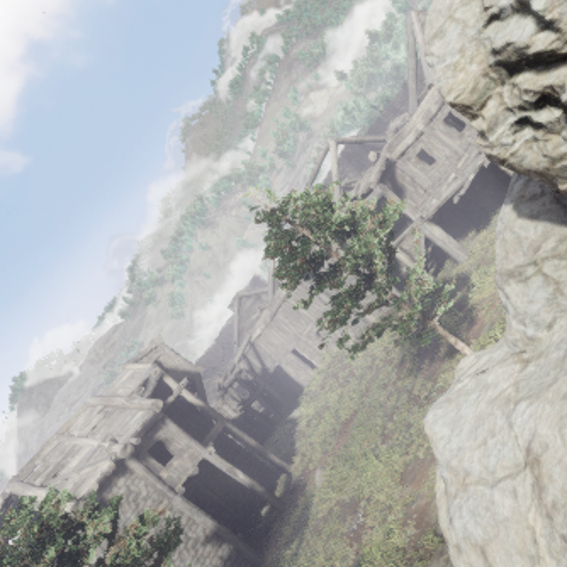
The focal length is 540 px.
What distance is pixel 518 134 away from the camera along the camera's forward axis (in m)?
7.18

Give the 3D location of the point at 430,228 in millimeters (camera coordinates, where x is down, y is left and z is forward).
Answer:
(-2499, -6557, 23280)

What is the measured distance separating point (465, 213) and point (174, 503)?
17728mm

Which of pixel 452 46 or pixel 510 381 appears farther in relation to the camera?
pixel 510 381

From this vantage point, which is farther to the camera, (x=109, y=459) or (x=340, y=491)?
(x=109, y=459)

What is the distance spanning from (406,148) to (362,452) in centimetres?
1322

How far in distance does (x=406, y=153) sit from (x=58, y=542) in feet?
63.1

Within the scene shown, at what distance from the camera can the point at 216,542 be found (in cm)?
2405

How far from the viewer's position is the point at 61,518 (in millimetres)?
16228

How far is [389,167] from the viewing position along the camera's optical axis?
2525 centimetres

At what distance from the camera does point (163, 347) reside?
32.4 metres

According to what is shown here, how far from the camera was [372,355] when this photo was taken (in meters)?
28.8

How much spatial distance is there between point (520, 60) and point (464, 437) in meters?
6.46

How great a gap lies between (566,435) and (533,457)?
2.72 ft

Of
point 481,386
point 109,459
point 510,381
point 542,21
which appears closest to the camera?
point 542,21

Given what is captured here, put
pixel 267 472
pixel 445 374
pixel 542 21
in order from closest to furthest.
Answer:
pixel 542 21 < pixel 445 374 < pixel 267 472

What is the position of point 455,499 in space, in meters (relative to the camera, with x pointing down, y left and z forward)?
(3.58, -2.96, 9.44)

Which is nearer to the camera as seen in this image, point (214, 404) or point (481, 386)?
point (481, 386)

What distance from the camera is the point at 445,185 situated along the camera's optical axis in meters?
22.4

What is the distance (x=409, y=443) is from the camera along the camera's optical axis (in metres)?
16.6

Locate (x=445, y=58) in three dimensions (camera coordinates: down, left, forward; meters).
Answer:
(-3.28, -2.38, 7.36)

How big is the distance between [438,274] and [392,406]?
8301 mm

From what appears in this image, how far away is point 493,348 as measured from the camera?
11173mm
